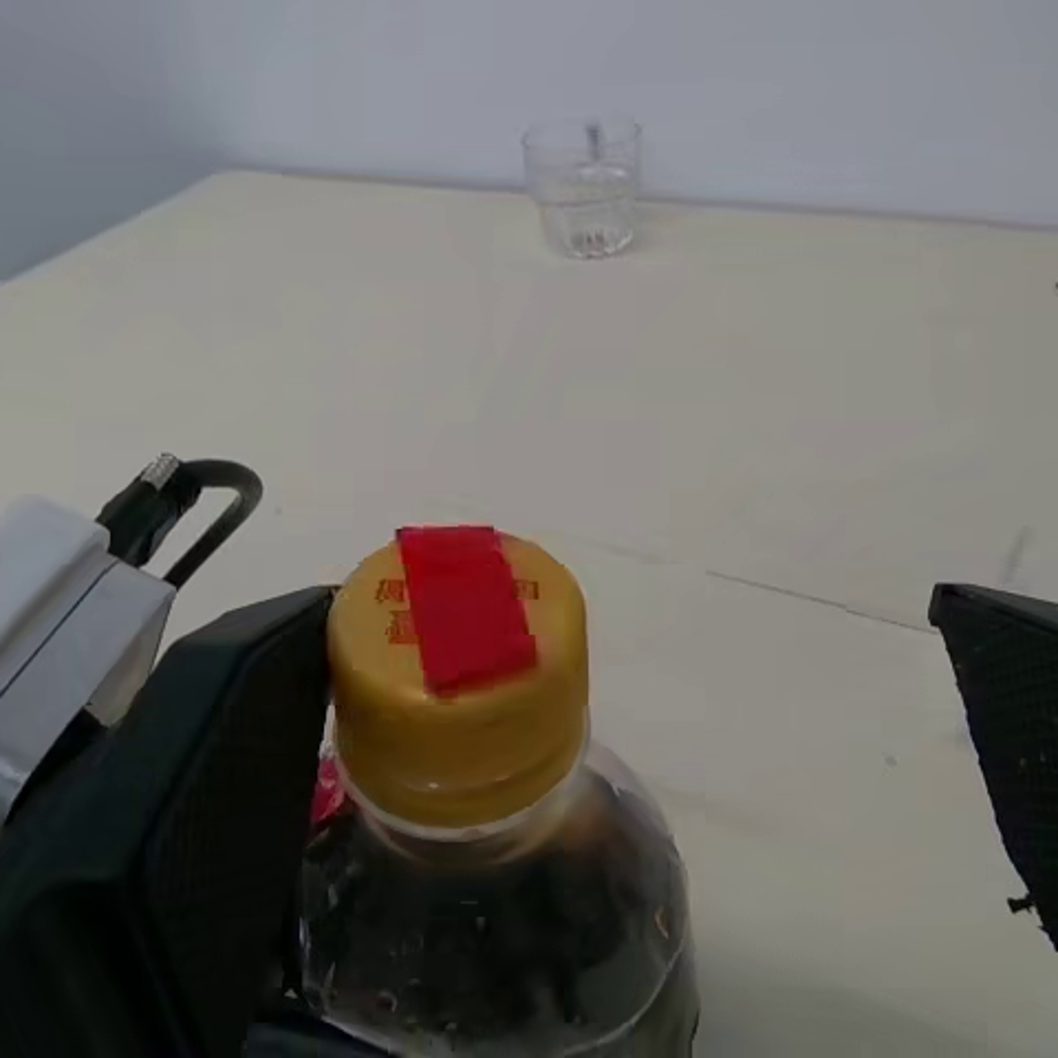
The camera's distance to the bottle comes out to 4 inches.
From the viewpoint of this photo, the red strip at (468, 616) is 3 inches away.
